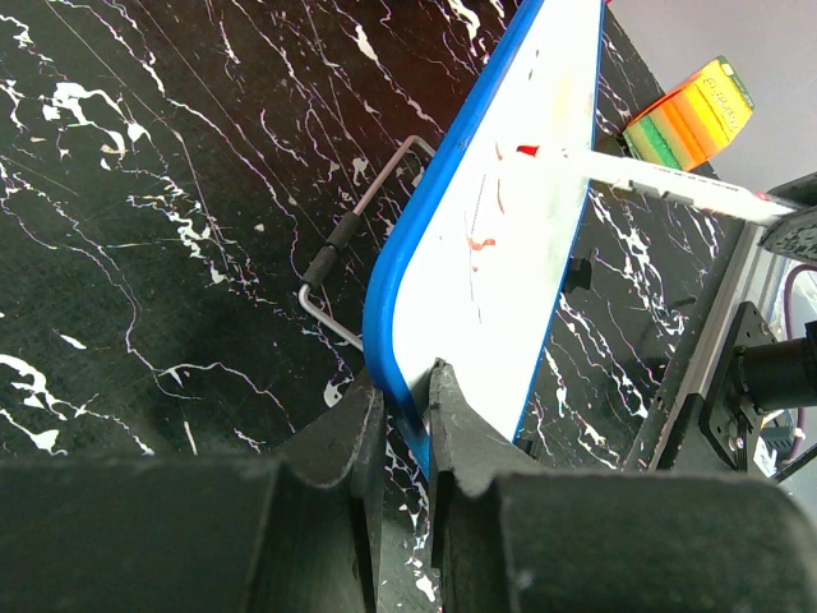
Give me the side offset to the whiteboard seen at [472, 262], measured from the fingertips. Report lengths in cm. 2.1 cm right
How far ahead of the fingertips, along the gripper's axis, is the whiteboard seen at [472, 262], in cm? ~3.2 cm
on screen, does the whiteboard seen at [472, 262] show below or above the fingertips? above
